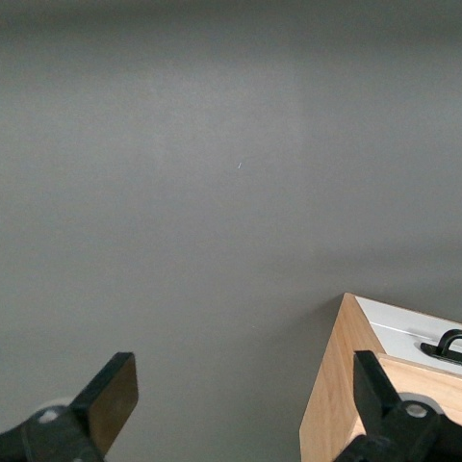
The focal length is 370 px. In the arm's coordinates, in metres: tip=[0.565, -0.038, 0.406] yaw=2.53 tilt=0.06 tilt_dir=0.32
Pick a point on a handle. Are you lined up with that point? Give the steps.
Handle: pixel (455, 334)
Spot straight below the gripper: (273, 237)
Offset right in the picture ~ 0.212 m
Offset up in the picture ~ -0.092 m
Picture right, in the arm's axes = (cos(yaw), sin(yaw)) = (cos(2.53), sin(2.53)) = (-0.819, 0.574)
Picture up, in the arm's axes = (-sin(yaw), cos(yaw)) = (-0.574, -0.819)
Move = offset right * picture right + offset up * picture up = 0.212 * (-0.819, 0.574) + (-0.092) * (-0.574, -0.819) = (-0.121, 0.197) m
New position = tip + move = (0.565, -0.038) + (-0.121, 0.197) = (0.444, 0.159) m
Length of the move = sqrt((-0.121)**2 + 0.197**2) = 0.231 m
Lined up (within 0.02 m)? 0.231 >= 0.02, so no
